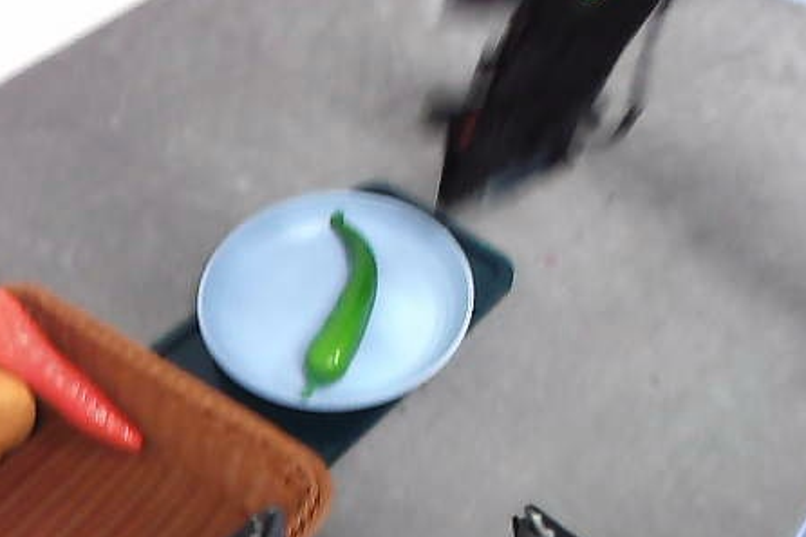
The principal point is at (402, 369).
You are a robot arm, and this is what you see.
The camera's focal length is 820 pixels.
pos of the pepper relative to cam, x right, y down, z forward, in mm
[-42, -46, 589]
